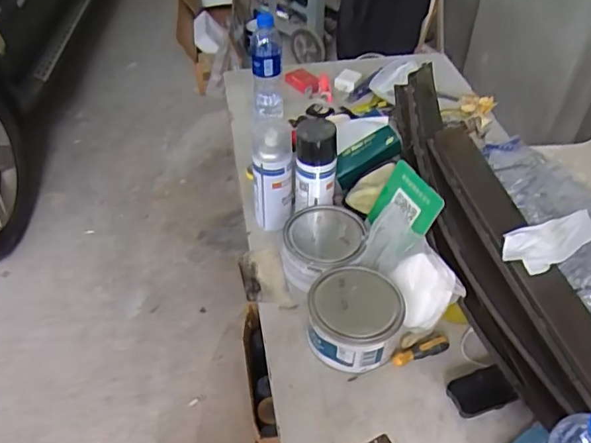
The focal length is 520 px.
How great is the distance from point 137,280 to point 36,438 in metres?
0.56

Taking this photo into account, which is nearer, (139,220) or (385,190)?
(385,190)

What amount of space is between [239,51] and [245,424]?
166.9cm

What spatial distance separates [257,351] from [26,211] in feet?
3.75

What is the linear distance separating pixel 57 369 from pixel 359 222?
1124mm

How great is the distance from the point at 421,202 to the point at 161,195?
135.2cm

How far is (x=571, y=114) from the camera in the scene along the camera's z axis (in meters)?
1.88

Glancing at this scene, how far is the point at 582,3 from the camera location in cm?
173.1

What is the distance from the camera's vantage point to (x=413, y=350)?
0.74 meters

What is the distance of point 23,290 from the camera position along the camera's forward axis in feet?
5.56

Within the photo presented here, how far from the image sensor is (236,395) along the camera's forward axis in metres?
1.44

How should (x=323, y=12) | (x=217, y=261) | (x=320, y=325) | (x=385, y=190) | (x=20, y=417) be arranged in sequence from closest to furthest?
(x=320, y=325)
(x=385, y=190)
(x=20, y=417)
(x=217, y=261)
(x=323, y=12)

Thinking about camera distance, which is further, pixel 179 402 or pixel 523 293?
pixel 179 402

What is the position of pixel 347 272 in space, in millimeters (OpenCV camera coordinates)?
(74, 74, 761)

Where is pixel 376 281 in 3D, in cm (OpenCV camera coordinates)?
(11.5, 8.6, 74.5)

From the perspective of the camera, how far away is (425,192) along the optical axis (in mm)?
798

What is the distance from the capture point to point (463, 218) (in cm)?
82.5

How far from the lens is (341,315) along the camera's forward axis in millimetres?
715

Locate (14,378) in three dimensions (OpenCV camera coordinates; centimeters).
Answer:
(-81.6, 45.6, 147.0)

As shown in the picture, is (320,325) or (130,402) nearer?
(320,325)

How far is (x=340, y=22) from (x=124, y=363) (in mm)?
1474

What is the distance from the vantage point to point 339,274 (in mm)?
759

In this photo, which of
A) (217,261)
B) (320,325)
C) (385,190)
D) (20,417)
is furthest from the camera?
(217,261)
